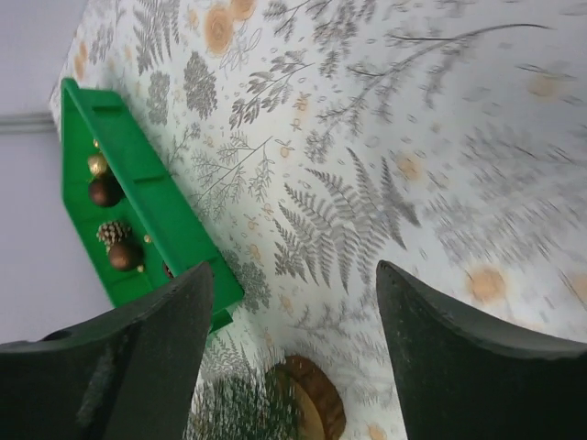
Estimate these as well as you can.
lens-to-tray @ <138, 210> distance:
0.371 m
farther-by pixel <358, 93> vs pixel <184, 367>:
0.124 m
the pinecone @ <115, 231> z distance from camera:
0.546 m
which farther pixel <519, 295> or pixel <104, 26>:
pixel <104, 26>
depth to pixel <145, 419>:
0.081 m
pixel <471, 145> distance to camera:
0.192 m
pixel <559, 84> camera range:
0.160 m
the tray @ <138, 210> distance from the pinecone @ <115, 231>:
0.210 m
